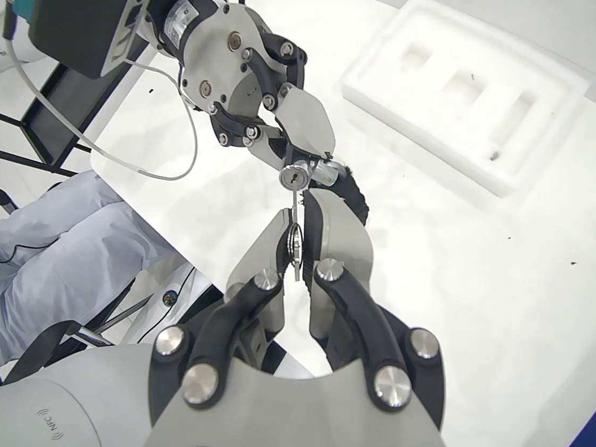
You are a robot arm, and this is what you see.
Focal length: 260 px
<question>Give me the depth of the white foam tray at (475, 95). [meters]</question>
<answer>0.368 m</answer>
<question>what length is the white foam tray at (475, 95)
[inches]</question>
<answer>12.2 in</answer>
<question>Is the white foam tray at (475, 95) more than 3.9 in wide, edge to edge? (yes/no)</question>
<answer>yes</answer>
